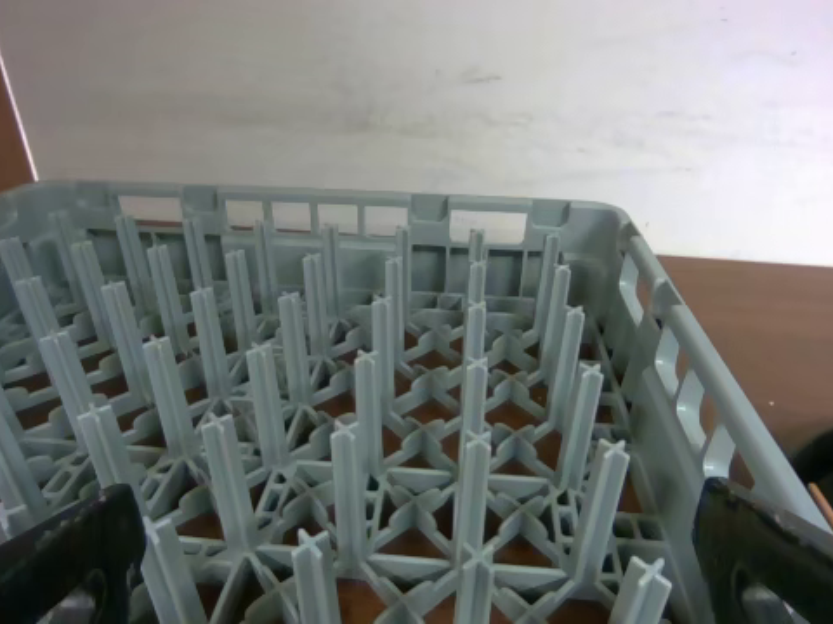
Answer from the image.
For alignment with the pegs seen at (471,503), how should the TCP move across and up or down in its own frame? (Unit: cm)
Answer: 2.1 right, then 10.4 down
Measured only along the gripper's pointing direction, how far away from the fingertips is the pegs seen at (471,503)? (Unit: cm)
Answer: 10.6
